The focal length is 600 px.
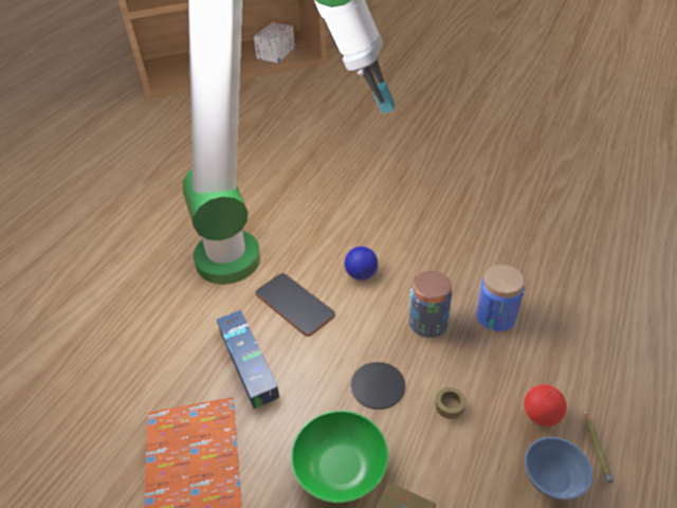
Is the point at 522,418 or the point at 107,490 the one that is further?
the point at 522,418

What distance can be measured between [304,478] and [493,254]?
0.596m

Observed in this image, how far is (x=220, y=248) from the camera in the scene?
115.3 centimetres

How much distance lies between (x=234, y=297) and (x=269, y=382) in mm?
237

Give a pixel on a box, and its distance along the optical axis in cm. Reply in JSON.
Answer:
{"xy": [248, 359], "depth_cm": 101.6}

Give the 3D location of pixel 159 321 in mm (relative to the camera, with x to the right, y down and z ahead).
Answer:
(-335, 125, 1128)

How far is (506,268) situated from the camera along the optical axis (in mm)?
1047

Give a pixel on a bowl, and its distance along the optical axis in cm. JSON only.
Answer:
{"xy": [339, 455], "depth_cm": 91.9}

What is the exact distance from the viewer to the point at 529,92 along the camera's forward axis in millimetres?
1662

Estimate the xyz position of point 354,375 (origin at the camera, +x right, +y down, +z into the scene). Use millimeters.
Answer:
(28, 205, 1022)

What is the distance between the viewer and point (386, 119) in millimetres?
1594

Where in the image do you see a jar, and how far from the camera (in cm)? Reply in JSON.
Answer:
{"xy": [500, 297], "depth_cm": 102.0}

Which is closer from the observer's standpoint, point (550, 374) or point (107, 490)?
point (107, 490)

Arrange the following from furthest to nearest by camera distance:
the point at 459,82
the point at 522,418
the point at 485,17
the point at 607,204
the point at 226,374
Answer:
the point at 485,17, the point at 459,82, the point at 607,204, the point at 226,374, the point at 522,418

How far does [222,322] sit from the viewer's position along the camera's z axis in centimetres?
107.5

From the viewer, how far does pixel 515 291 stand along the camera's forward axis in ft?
3.311

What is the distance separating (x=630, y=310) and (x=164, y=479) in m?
0.850

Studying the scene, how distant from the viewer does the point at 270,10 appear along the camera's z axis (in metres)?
1.884

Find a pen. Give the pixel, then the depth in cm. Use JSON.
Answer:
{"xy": [599, 449], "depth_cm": 90.5}

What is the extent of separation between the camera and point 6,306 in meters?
1.170

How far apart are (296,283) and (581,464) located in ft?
1.904
